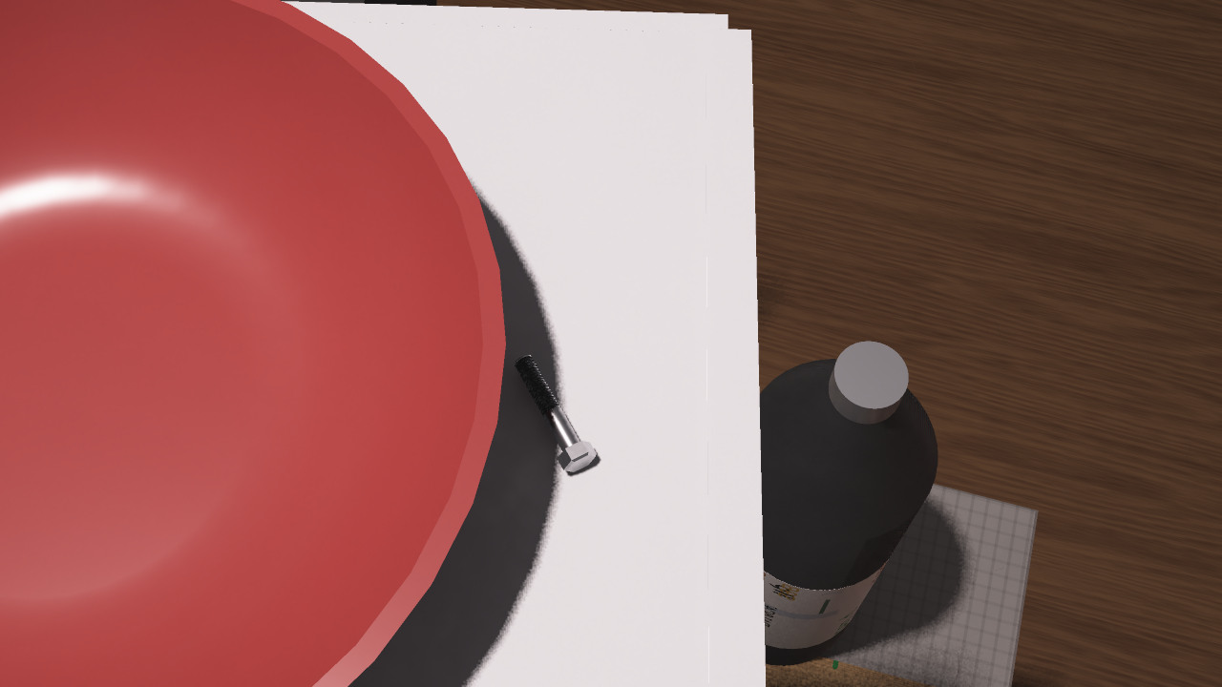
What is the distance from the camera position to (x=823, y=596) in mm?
720

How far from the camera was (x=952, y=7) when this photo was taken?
2196mm

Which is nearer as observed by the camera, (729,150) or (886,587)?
(729,150)

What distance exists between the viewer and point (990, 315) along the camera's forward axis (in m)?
1.97

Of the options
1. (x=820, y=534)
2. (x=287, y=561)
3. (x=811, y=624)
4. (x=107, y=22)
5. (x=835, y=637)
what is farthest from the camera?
(x=835, y=637)

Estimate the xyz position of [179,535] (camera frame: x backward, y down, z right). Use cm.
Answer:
(-20.4, 2.7, -6.0)

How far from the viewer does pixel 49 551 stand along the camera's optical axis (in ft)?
0.66

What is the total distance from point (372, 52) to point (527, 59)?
2.6 centimetres

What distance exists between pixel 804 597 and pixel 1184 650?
1.24m

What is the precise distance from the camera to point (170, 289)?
0.723ft

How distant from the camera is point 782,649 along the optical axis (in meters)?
0.82

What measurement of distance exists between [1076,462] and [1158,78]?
2.092ft

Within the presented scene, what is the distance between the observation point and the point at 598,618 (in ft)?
0.67

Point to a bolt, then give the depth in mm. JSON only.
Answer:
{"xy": [555, 418], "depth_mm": 212}

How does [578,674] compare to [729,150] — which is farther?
[729,150]

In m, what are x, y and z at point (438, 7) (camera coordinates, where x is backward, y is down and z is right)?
(-0.249, -0.057, -0.029)

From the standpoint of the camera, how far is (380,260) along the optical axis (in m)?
0.21

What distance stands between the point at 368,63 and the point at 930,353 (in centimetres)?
179.2
